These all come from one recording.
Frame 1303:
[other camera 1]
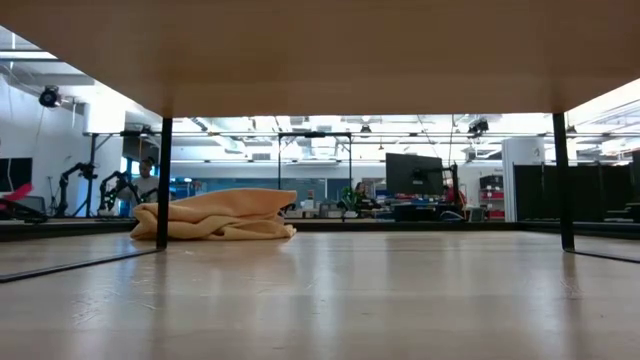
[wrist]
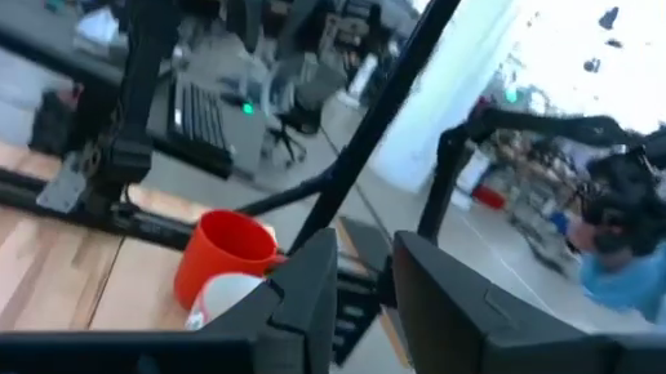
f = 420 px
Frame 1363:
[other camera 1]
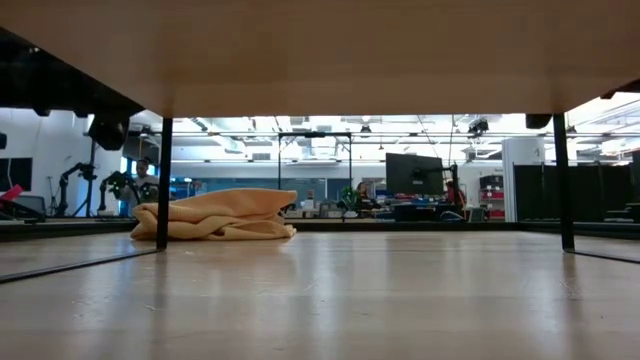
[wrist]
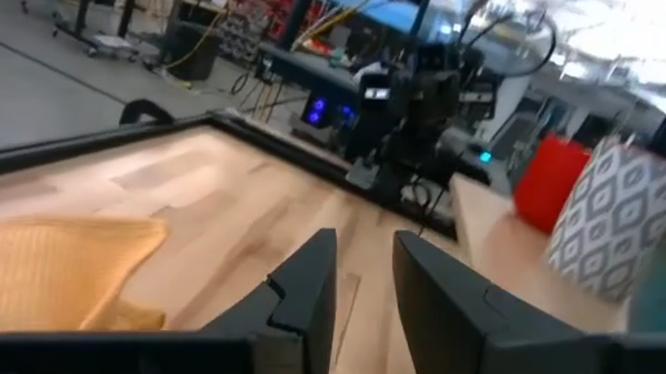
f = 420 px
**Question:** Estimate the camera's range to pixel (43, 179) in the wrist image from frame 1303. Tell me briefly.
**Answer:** 0.686 meters, roughly.

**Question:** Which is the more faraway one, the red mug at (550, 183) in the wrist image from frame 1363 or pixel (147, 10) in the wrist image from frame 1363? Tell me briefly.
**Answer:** Pixel (147, 10) in the wrist image from frame 1363 is more distant.

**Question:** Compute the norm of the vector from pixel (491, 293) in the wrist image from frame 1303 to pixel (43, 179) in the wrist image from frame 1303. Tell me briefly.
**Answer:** Straight line: 0.800 meters.

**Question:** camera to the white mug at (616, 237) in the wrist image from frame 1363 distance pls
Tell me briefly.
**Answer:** About 0.317 meters.

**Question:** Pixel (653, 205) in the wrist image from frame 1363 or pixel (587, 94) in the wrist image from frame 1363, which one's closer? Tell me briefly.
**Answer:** Pixel (653, 205) in the wrist image from frame 1363 sits closer.

